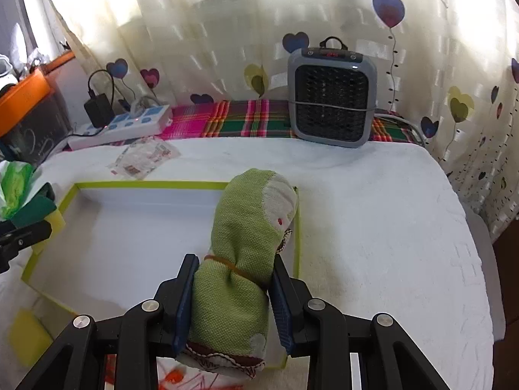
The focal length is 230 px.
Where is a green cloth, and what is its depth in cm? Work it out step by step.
Position in the image: (257, 205)
Edge pixels: (202, 263), (270, 277)
Apparent size = √((270 - 202)² + (277 - 263)²) = 69 px
Physical size ≈ 3.1 cm
Distance from the camera = focal length × physical size / apparent size = 230 × 3.1 / 69 = 10.3 cm
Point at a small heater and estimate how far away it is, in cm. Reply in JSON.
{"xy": [331, 83], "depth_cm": 23.6}
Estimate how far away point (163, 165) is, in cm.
30.2
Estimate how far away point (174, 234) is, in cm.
22.5
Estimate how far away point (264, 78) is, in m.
0.380
